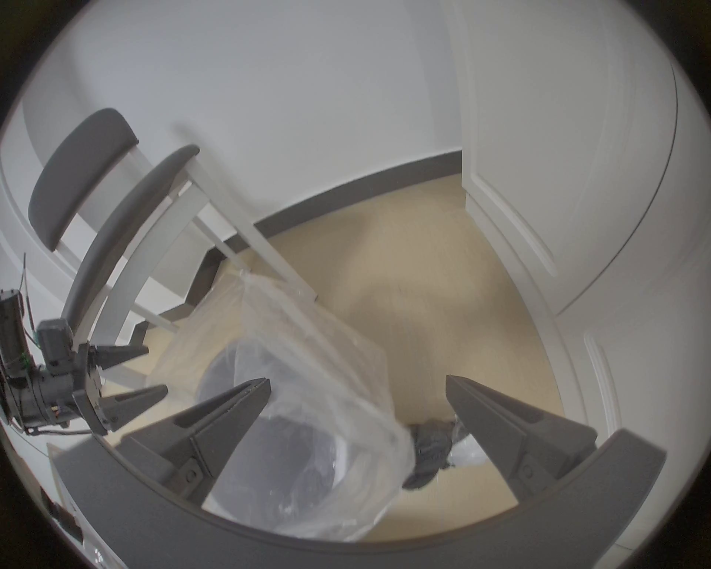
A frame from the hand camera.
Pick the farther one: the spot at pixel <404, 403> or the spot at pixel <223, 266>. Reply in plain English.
The spot at pixel <223, 266> is further.
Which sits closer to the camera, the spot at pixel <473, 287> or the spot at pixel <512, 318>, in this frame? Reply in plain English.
Should be the spot at pixel <512, 318>.
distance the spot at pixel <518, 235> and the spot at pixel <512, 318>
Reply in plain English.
0.169 m or so.
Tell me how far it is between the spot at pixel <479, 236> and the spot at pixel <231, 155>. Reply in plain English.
Roughly 0.795 m.
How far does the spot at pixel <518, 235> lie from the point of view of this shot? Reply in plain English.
0.281 m from the camera.
